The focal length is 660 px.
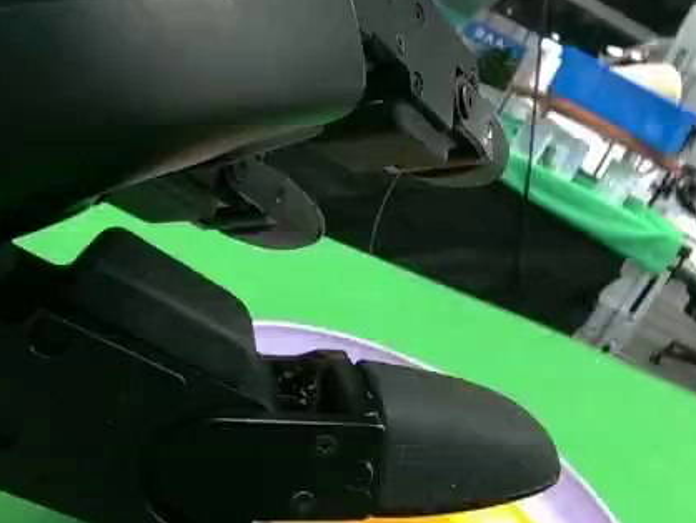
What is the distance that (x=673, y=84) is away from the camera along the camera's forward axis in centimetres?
102.0

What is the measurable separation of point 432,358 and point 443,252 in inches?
23.48

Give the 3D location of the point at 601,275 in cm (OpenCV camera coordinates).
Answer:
(38.3, 2.2, 97.5)

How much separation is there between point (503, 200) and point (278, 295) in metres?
0.630

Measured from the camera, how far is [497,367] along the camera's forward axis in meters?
0.420

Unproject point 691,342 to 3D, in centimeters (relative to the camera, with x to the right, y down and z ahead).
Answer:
(201.9, 47.6, 373.6)

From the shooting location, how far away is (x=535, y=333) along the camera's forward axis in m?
0.520

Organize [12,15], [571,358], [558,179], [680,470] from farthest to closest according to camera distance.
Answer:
1. [558,179]
2. [571,358]
3. [680,470]
4. [12,15]

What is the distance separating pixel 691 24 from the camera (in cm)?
151.0

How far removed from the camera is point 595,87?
1012mm

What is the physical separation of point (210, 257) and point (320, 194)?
1.869ft

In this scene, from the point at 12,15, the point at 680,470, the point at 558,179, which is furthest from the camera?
the point at 558,179

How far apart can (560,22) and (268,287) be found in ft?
20.189

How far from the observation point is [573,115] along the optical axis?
101.5 cm

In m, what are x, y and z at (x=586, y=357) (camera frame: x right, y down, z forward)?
(0.195, 0.078, 0.524)

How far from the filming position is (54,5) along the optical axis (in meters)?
0.059

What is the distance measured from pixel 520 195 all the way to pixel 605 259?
16.7cm

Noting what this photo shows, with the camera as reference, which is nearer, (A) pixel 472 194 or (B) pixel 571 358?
(B) pixel 571 358

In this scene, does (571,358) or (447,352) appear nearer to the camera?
(447,352)

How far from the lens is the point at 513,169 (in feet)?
3.038

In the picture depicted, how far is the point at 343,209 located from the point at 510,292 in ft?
0.932

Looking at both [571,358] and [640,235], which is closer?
[571,358]

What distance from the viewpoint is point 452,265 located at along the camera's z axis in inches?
38.54
